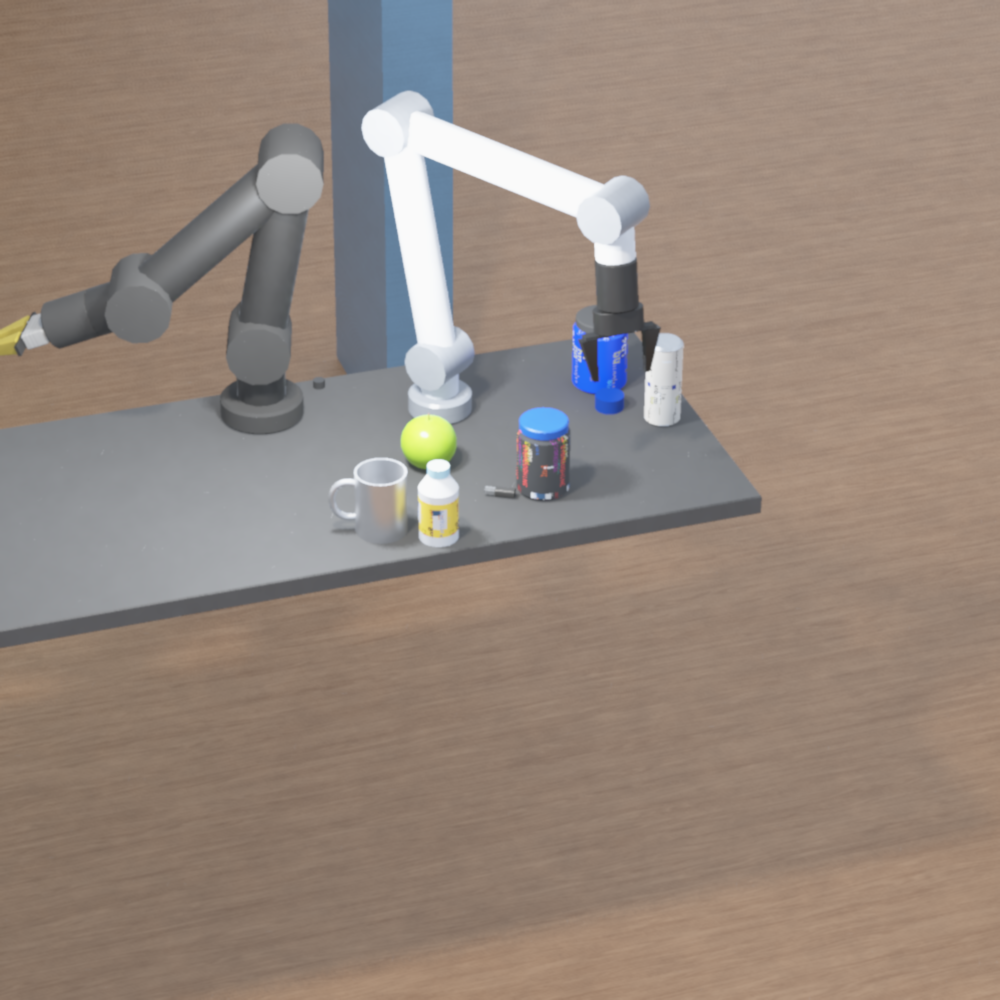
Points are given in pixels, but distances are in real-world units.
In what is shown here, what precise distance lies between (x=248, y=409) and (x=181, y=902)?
89.0 cm

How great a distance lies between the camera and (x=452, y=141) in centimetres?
415.4

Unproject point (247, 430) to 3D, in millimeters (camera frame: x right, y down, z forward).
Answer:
(-372, -102, 4353)

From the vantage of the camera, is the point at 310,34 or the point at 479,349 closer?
the point at 479,349

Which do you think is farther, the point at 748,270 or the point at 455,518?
the point at 748,270

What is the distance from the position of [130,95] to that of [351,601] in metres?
2.351

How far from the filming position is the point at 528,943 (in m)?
4.673

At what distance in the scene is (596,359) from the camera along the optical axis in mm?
4162

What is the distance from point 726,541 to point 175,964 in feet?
5.089

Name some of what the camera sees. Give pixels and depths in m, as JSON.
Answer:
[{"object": "plug", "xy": [500, 491], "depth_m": 4.206}, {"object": "cylinder", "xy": [609, 401], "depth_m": 4.403}]

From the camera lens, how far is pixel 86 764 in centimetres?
506.0

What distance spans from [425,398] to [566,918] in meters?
0.915

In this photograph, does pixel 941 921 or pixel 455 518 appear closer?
pixel 455 518

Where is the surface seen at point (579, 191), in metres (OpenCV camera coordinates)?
(0.110, -0.427, 4.085)

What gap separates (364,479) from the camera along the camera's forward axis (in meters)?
4.123

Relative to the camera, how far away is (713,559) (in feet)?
18.433

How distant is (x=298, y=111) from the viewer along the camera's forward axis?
7328 millimetres

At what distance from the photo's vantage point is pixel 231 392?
4.392m
